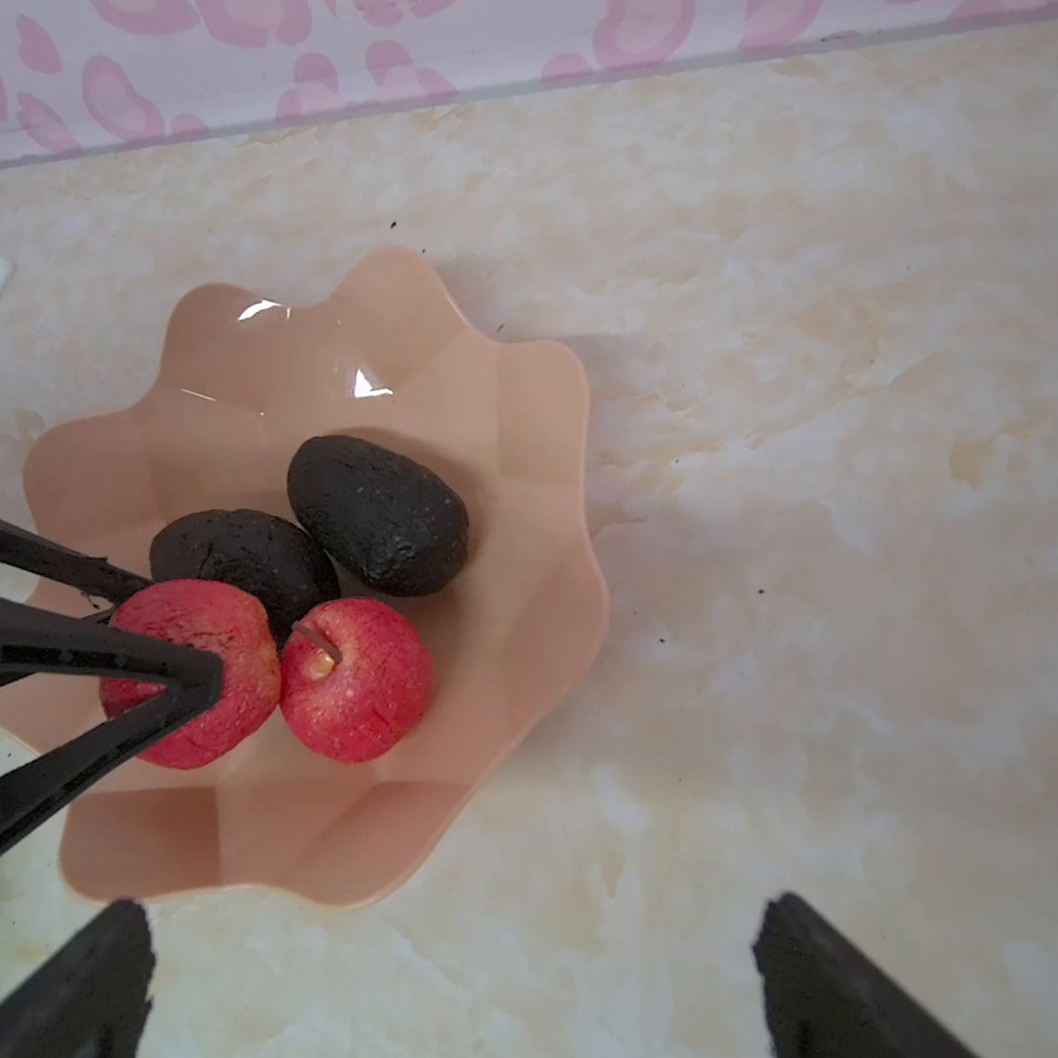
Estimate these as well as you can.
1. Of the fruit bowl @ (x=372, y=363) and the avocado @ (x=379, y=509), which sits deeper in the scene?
fruit bowl
